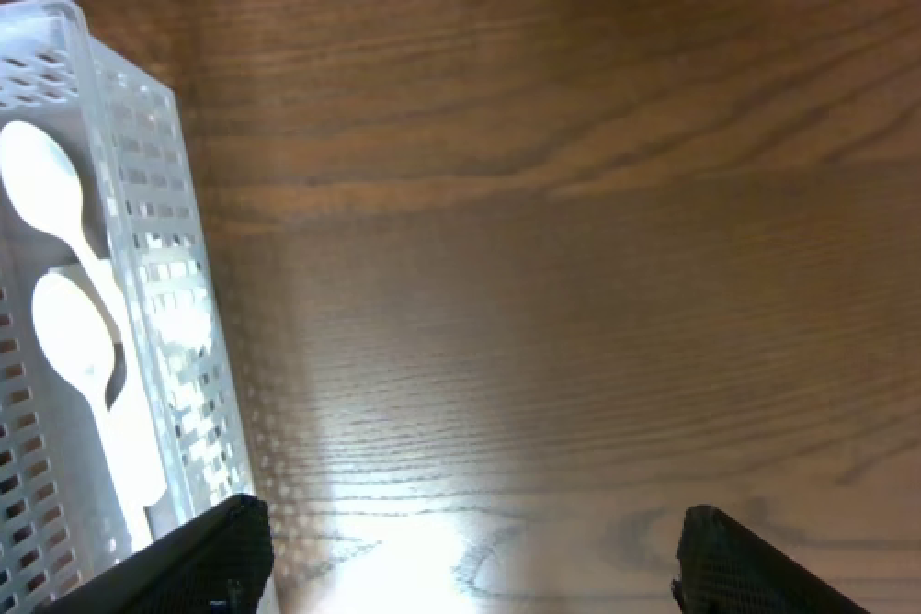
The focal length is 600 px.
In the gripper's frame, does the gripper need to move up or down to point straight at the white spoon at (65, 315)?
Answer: The gripper should go down.
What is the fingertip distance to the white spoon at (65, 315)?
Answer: About 0.298 metres from the white spoon at (65, 315).
